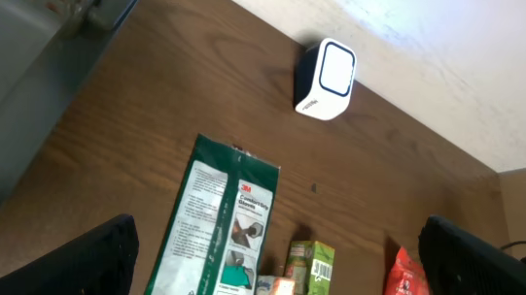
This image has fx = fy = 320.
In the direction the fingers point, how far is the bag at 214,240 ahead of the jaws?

Approximately 216 millimeters

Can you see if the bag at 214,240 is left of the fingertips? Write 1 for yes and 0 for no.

1

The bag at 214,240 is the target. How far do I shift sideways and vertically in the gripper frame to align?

77 millimeters left, then 234 millimeters down

